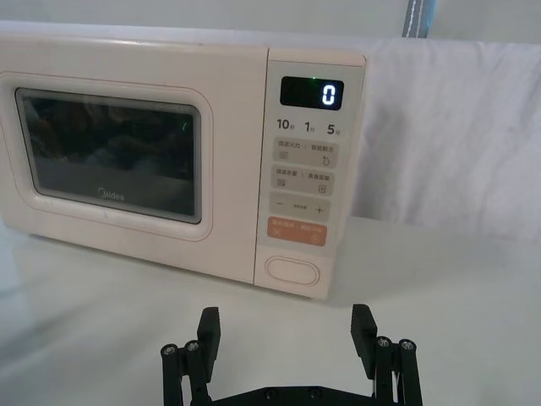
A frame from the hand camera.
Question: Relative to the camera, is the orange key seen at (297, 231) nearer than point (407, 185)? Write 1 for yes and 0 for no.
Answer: 1

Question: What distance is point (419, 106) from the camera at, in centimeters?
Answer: From the lens, point (419, 106) is about 58.3 cm away.

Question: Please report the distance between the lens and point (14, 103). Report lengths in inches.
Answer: Measured from the camera, point (14, 103) is 14.0 in away.

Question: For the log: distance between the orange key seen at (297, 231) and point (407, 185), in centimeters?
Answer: From the orange key seen at (297, 231) to point (407, 185) it is 39.2 cm.

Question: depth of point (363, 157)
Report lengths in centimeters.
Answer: Along the camera's viewing axis, point (363, 157) is 63.5 cm out.

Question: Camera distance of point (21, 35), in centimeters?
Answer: The camera is separated from point (21, 35) by 32.3 cm.

